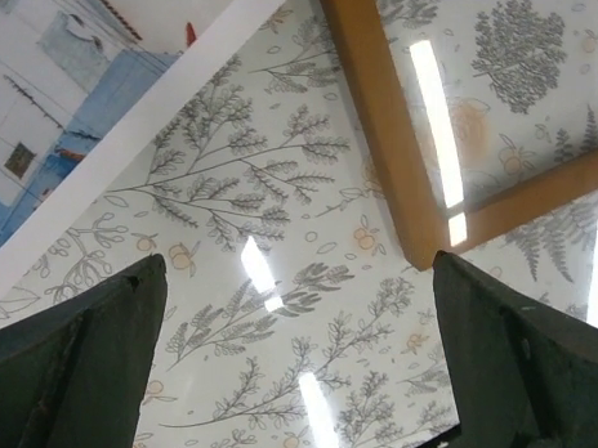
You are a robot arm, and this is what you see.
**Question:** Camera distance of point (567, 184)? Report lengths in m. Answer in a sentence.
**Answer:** The estimated depth of point (567, 184) from the camera is 0.279m.

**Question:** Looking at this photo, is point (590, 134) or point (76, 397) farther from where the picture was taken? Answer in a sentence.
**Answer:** Depth comparison of point (590, 134) and point (76, 397): the farther is point (590, 134).

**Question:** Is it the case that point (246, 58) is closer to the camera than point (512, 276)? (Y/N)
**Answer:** Y

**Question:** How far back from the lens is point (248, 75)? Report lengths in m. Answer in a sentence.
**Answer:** The range from the camera to point (248, 75) is 0.245m.

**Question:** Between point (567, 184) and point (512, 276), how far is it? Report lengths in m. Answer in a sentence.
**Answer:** Measured in 3D, the distance from point (512, 276) to point (567, 184) is 0.066m.

